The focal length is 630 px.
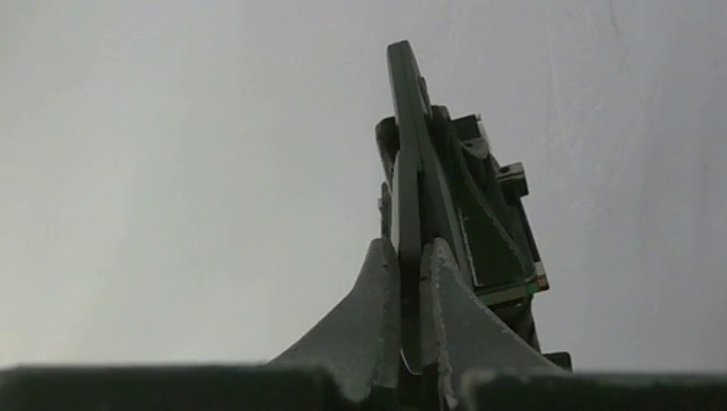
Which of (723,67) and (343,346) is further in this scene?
(723,67)

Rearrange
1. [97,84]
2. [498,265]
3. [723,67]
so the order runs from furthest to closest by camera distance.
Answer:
[97,84] → [723,67] → [498,265]

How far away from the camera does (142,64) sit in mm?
773

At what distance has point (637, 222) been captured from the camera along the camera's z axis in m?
0.646

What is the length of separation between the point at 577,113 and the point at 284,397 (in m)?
0.671

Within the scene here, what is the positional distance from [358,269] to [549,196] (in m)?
0.232

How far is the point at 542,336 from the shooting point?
2.235 ft

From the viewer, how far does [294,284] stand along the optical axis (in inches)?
29.46

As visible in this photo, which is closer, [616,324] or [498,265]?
[498,265]

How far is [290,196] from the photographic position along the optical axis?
2.429ft

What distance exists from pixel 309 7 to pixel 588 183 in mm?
371

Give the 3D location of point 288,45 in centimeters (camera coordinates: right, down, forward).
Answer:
(-8.4, -18.5, 72.6)

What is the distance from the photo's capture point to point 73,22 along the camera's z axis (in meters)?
0.791

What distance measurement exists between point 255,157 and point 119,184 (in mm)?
180

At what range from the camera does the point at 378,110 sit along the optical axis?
2.320 feet

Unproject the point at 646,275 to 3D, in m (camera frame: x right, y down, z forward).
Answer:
(0.304, 0.075, 0.648)

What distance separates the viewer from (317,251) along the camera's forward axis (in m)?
0.738

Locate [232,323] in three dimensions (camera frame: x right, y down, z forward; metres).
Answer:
(-0.154, 0.140, 0.772)

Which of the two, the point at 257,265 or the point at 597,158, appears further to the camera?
the point at 257,265

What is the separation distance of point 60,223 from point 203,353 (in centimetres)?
24.5

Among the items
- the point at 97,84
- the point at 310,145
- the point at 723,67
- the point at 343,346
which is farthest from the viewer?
the point at 97,84

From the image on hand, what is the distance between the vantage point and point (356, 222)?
2.373ft

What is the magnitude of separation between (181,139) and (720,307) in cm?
63.6
